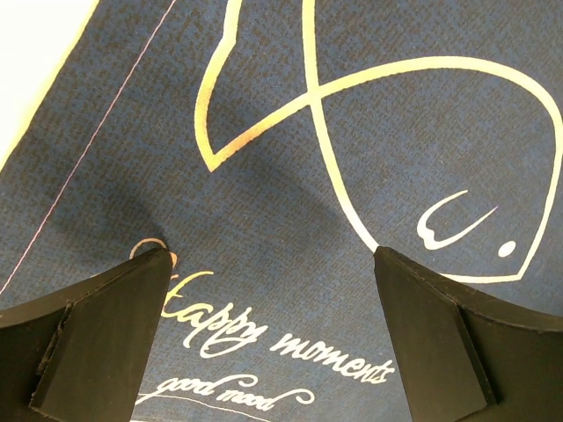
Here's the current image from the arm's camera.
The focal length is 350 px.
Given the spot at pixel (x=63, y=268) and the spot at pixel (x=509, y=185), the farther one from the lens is the spot at pixel (x=509, y=185).
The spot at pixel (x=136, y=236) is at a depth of 141 mm.
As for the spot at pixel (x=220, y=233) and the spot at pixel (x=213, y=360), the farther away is the spot at pixel (x=213, y=360).
